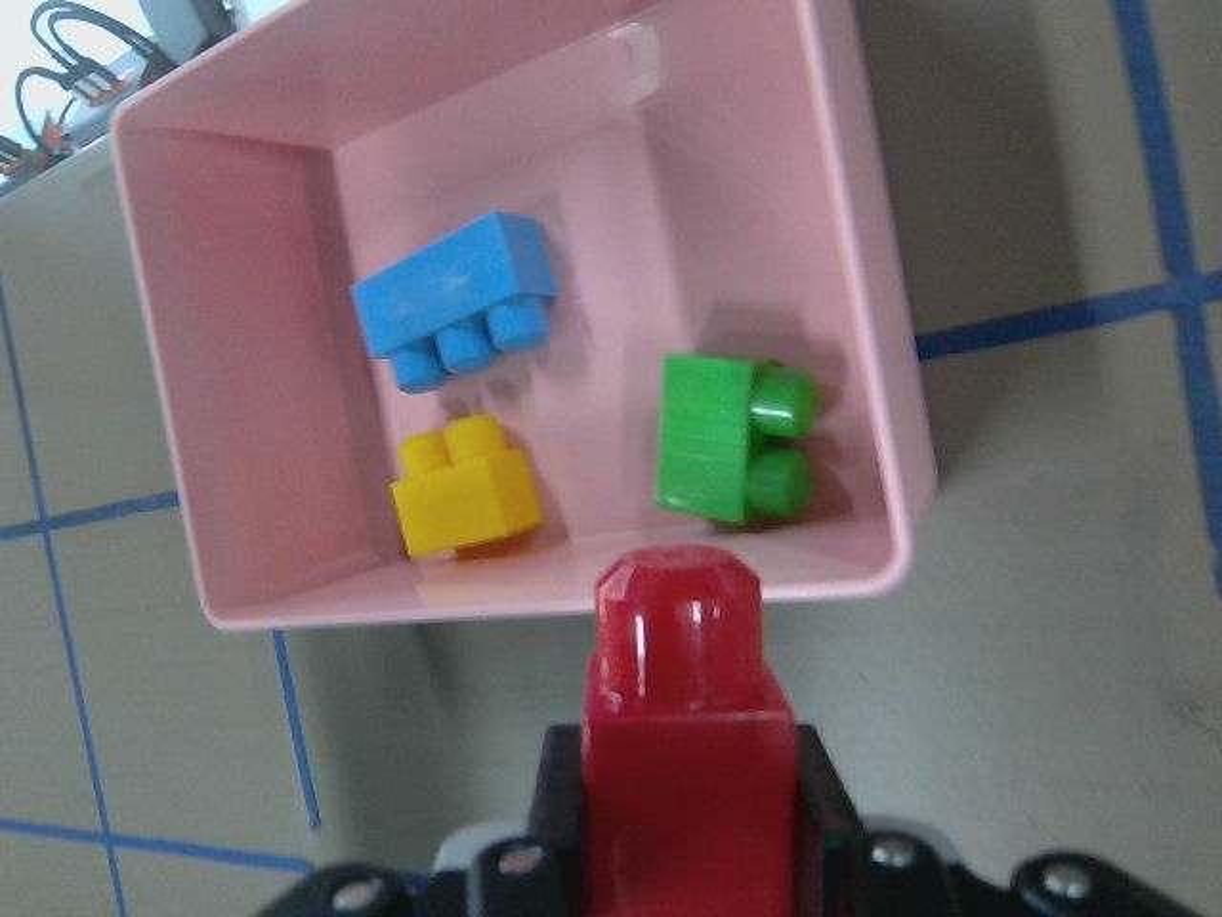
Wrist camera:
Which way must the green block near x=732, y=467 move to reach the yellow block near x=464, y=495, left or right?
left
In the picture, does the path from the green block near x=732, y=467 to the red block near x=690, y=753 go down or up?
down
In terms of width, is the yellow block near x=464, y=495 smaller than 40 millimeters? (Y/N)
N
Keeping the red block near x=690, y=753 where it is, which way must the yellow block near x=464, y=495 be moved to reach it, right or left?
right
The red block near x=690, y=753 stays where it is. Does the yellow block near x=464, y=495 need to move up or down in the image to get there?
down
